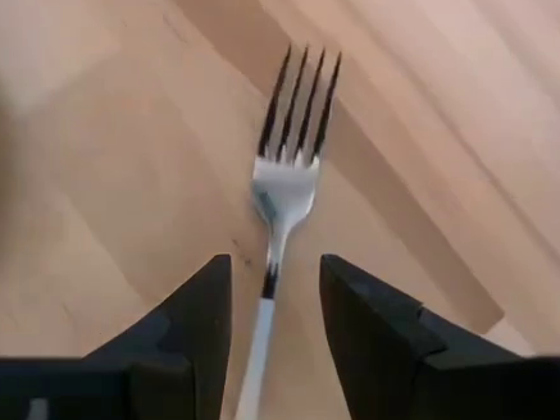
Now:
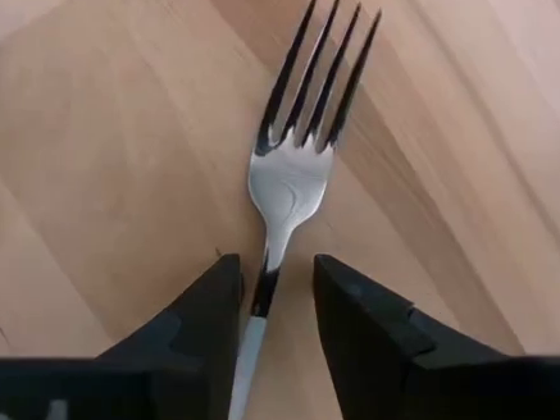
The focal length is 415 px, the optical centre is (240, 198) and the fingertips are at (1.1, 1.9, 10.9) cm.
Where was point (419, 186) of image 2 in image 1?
[402, 186]
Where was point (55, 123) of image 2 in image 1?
[100, 151]
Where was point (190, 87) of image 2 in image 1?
[203, 117]
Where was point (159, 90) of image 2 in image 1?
[179, 120]
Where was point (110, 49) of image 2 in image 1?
[140, 91]
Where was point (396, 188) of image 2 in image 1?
[381, 188]
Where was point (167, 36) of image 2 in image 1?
[183, 79]
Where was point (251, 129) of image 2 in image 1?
[254, 147]
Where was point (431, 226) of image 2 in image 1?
[416, 218]
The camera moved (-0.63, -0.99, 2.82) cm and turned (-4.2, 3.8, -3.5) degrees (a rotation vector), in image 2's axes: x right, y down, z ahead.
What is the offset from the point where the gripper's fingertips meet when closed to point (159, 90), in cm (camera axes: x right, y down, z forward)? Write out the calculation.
Match in image 1: (179, 120)
Lens distortion: small
Corrected for the turn = (179, 120) rotated by (4.2, -3.8, 3.5) degrees = (155, 82)
Shift in y = 82 - 90 = -8 px, too small to triangulate
Estimated depth ≈ 11.4 cm
Right of the camera = (x - centre x) × depth / focal length = (159 - 240) × 11.4 / 415 = -2.2 cm
Down from the camera = (y - centre y) × depth / focal length = (90 - 198) × 11.4 / 415 = -3.0 cm
From the fingertips = (right, down, depth) - fingertips = (-2.2, -3.0, 11.4) - (1.1, 1.9, 10.9) = (-3.3, -4.9, 0.5) cm
Between the fingers? no
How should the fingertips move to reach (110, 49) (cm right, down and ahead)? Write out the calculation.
Match in image 1: (140, 91)
Lens distortion: small
Corrected for the turn = (140, 91) rotated by (4.2, -3.8, 3.5) degrees = (116, 49)
Shift in x = 116 - 110 = 6 px, too small to triangulate
Estimated depth ≈ 11.3 cm
Right of the camera = (x - centre x) × depth / focal length = (110 - 240) × 11.3 / 415 = -3.5 cm
Down from the camera = (y - centre y) × depth / focal length = (49 - 198) × 11.3 / 415 = -4.1 cm
From the fingertips = (right, down, depth) - fingertips = (-3.5, -4.1, 11.3) - (1.1, 1.9, 10.9) = (-4.6, -6.0, 0.4) cm
Between the fingers? no
